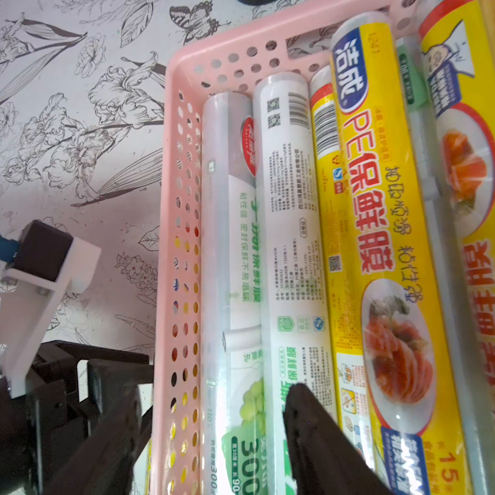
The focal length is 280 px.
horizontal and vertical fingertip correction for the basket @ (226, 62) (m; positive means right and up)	+0.01, +0.11
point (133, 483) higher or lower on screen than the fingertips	lower
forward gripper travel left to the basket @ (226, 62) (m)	0.20
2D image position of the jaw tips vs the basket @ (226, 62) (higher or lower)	lower
